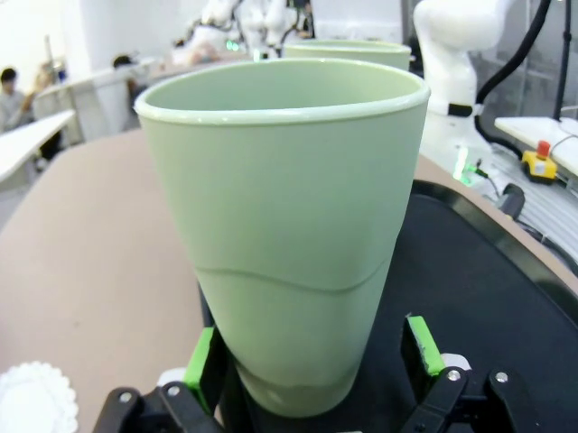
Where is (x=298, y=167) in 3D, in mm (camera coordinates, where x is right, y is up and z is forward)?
(2, 10, 63)

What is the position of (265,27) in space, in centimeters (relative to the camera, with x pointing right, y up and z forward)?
(-13.9, 119.3, 179.0)

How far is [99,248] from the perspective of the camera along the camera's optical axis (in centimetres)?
28.7

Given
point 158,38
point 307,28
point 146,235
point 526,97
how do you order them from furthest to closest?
point 158,38
point 526,97
point 307,28
point 146,235

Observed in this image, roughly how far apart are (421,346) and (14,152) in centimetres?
103.1

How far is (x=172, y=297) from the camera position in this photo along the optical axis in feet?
0.77

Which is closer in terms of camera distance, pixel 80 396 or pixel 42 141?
pixel 80 396

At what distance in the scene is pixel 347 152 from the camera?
0.06 m

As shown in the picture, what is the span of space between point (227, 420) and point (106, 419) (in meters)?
0.09

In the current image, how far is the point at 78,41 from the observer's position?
2.40 metres

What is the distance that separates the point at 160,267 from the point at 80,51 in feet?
11.08

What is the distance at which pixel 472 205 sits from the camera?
29.0 cm

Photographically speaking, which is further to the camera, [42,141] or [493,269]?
[42,141]

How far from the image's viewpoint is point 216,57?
165.5 cm

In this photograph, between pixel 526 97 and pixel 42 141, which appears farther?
pixel 526 97

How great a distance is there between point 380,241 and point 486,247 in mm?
225

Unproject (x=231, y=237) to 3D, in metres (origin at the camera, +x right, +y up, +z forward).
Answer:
(-0.013, -0.004, 0.076)

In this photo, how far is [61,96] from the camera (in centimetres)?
254.6

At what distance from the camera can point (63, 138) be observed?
2686mm

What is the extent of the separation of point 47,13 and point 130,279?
4.06m

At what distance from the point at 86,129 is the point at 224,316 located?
12.195 ft

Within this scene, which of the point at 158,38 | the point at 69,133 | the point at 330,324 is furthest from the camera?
the point at 158,38

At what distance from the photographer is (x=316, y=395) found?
13.6cm
